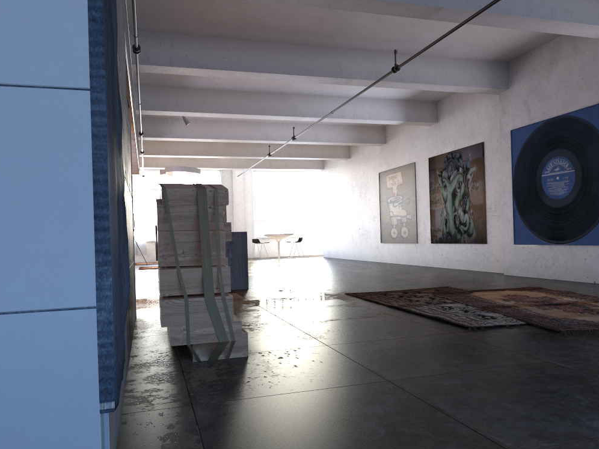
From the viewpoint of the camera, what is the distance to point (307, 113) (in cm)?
1176

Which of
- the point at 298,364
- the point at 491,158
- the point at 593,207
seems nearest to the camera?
the point at 298,364

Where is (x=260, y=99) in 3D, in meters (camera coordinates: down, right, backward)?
(-2.67, -0.84, -11.48)

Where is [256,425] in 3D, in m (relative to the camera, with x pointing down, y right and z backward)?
(0.91, -0.19, -2.40)

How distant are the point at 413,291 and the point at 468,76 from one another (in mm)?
4399

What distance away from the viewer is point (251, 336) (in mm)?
4569

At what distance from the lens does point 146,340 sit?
15.0 ft

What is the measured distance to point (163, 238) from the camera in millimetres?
3730

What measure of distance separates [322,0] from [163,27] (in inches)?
119

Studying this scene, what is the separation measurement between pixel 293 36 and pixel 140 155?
31.2ft

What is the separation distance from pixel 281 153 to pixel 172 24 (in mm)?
9850

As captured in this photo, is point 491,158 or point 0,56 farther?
point 491,158

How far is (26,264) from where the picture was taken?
169 centimetres

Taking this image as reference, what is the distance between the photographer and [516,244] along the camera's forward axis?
9.63m

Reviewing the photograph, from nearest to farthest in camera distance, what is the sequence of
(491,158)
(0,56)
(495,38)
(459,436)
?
(0,56)
(459,436)
(495,38)
(491,158)

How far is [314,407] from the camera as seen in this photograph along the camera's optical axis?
261 centimetres

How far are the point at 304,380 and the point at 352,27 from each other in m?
6.32

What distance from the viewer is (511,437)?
212cm

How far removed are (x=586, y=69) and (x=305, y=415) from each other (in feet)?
25.5

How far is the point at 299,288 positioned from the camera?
8.74 m

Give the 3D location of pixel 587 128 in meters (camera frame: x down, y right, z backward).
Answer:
(-1.46, 4.40, -7.99)

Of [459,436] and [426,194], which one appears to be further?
[426,194]

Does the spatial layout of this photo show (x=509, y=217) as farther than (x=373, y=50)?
Yes
